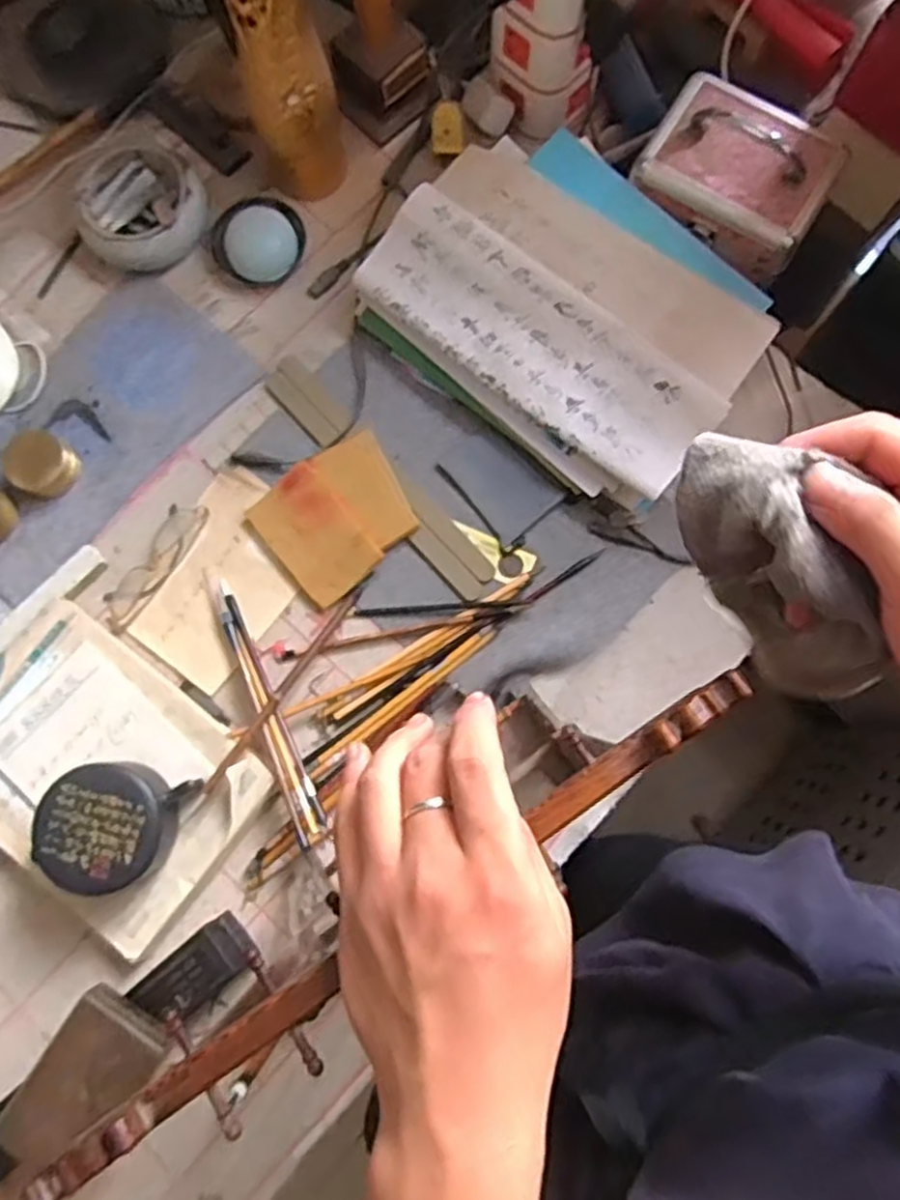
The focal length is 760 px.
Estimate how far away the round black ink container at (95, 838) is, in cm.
61.3
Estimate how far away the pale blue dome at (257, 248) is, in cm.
73.4
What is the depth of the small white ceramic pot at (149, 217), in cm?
73.5
